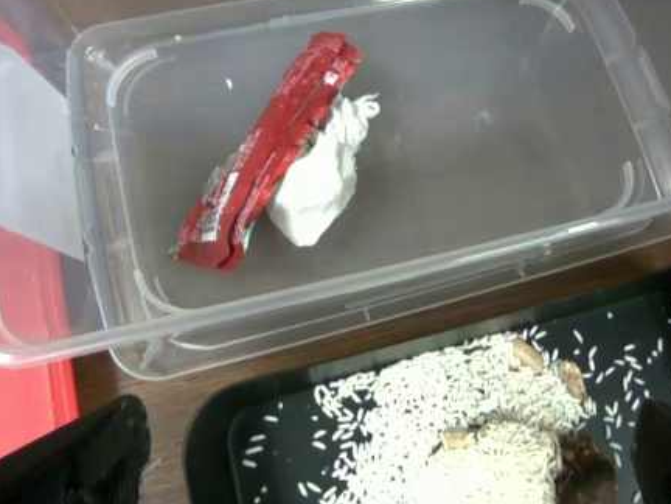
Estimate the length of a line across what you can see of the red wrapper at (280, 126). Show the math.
Actual size ≈ 13.1 cm
Endpoints: (197, 265), (337, 33)
Size in the image = sqrt((337 - 197)^2 + (265 - 33)^2) = 271 px
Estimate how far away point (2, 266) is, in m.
0.153
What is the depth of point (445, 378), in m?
0.242
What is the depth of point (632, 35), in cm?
29.5
